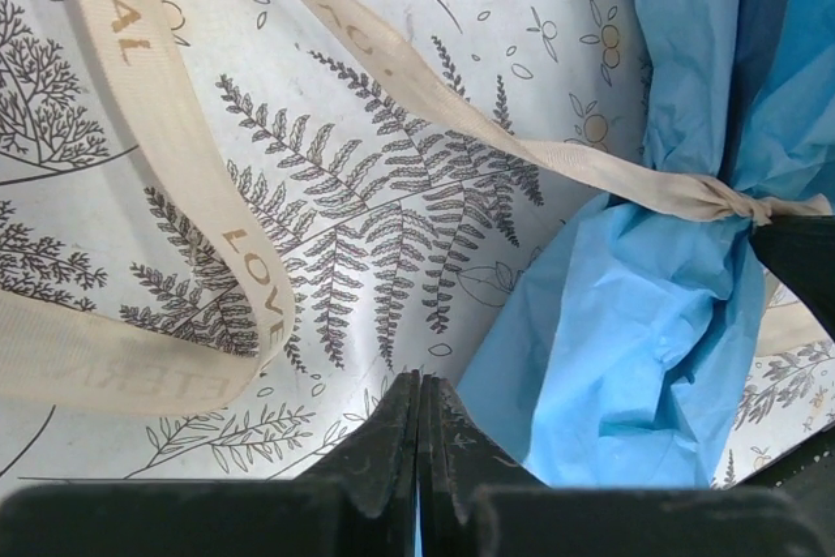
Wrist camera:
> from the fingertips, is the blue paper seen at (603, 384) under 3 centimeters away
no
